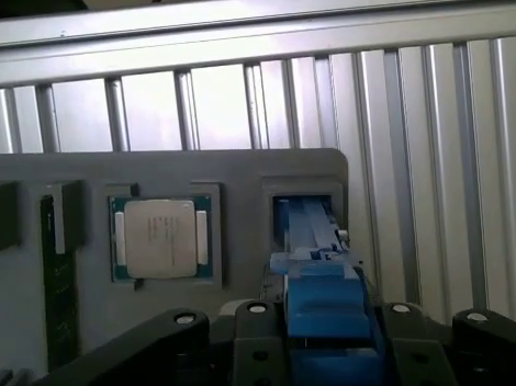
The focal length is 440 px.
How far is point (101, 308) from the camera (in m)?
0.244
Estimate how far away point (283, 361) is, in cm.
8.9
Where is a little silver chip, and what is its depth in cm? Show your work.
Location: (159, 226)
Edge pixels: (159, 200), (162, 278)
Span in pixels = sqrt((162 - 159)^2 + (278 - 200)^2) = 78 px
Physical span ≈ 4.2 cm
Distance = focal length * physical span / span in pixels = 440 * 4.2 / 78 = 23.7 cm
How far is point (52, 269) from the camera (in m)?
0.229
